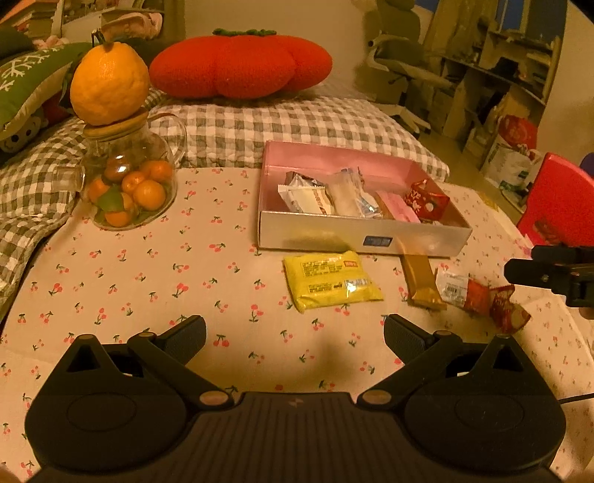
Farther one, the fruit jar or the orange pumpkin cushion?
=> The orange pumpkin cushion
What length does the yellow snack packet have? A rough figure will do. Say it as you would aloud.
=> Eight centimetres
